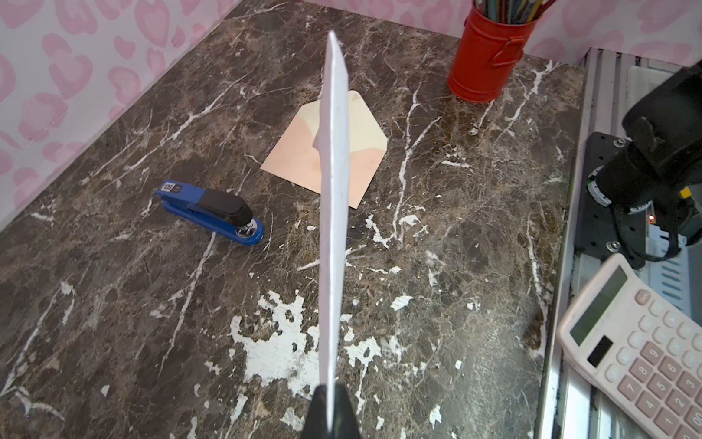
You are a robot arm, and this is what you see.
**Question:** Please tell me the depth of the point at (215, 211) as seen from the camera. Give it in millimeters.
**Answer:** about 335 millimeters

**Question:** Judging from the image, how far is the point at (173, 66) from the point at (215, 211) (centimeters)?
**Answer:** about 39.3 centimeters

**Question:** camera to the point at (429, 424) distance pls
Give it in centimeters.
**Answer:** about 28.7 centimeters

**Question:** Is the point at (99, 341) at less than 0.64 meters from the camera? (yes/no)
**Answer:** yes

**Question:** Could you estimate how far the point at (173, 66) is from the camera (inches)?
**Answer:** about 21.8 inches

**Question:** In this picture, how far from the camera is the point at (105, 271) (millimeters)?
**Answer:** about 351 millimeters

